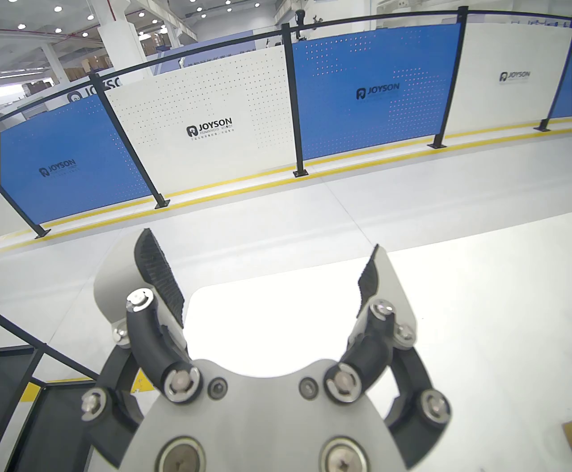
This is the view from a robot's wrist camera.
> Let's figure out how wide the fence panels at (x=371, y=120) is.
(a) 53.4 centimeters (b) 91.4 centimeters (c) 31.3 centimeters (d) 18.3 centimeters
(b) 91.4 centimeters
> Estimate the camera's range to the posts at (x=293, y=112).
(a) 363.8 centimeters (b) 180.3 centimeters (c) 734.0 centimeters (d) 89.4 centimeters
(b) 180.3 centimeters
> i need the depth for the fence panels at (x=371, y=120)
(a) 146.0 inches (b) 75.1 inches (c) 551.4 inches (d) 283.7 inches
(b) 75.1 inches
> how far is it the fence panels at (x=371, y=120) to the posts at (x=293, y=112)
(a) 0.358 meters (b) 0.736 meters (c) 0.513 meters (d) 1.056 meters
(b) 0.736 meters
